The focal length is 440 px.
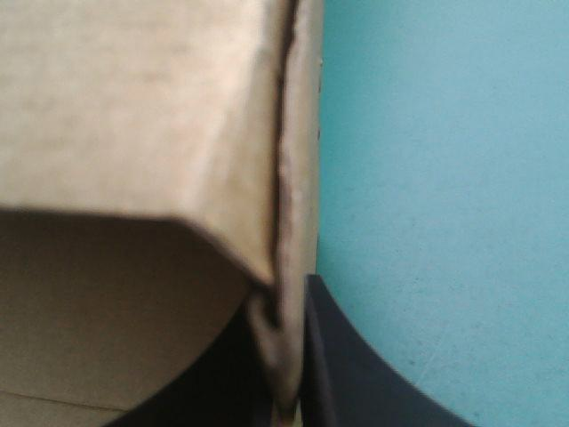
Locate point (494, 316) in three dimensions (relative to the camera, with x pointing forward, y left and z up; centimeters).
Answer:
(19.2, -9.2, -5.3)

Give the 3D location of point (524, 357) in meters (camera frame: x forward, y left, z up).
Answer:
(0.183, -0.099, -0.068)

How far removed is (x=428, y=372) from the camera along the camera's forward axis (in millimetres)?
187

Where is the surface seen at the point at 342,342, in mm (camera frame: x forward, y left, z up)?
(86, -12, -29)

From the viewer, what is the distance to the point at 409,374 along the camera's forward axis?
188mm

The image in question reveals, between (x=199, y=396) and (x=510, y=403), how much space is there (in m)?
0.161

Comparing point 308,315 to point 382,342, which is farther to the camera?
point 382,342

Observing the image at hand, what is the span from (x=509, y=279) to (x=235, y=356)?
0.530ft

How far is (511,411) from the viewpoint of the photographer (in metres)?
0.176

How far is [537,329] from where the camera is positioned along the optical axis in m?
0.187

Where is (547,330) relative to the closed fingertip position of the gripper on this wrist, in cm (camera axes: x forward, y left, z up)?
(6.4, -11.0, -2.6)

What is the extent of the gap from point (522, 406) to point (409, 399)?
0.143 m

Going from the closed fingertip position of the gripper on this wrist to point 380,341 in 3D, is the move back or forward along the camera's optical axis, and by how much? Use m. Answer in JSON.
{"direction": "forward", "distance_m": 0.076}

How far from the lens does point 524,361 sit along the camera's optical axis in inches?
7.19

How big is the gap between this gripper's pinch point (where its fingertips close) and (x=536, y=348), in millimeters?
125

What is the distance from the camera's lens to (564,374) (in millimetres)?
179

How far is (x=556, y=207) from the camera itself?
0.688 ft

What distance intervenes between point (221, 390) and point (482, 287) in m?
0.164

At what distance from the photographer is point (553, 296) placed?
0.192 m

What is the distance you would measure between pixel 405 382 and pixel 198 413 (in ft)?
0.108

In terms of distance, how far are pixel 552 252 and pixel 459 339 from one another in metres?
0.059

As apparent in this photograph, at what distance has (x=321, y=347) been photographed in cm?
8.4

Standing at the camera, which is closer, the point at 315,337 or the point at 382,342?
the point at 315,337

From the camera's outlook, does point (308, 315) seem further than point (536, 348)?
No
